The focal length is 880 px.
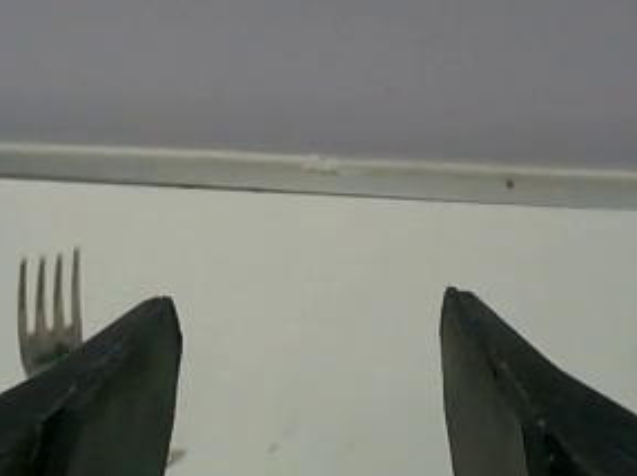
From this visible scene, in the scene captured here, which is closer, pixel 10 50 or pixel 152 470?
pixel 152 470

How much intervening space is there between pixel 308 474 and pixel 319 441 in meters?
0.020

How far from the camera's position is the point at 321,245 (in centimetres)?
59.6

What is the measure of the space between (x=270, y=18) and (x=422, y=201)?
0.159 metres

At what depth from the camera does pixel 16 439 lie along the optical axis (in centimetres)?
8.7

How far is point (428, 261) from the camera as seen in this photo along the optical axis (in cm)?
56.7

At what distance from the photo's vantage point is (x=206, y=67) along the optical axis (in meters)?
0.622

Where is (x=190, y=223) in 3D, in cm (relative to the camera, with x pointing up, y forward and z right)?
(1.1, 63.7, -9.2)

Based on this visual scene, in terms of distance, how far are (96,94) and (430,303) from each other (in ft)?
1.031

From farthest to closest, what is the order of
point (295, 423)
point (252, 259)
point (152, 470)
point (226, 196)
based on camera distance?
point (226, 196)
point (252, 259)
point (295, 423)
point (152, 470)

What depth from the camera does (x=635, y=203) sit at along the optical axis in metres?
0.564

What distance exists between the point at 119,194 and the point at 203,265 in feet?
0.363

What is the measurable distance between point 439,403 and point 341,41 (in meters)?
0.237

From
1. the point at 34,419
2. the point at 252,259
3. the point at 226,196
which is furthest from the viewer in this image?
the point at 226,196

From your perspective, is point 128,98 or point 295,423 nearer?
point 295,423

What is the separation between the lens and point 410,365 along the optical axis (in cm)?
52.1

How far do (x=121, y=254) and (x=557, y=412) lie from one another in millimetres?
567

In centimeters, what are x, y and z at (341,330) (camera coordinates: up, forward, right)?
(-5.7, 54.9, 1.5)

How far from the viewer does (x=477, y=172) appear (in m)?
0.616

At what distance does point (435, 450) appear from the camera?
0.484 meters

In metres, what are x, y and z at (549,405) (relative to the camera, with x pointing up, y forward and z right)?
(-0.018, 0.094, 0.025)

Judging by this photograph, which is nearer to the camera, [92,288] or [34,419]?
[34,419]

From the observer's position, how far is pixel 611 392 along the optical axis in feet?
1.578
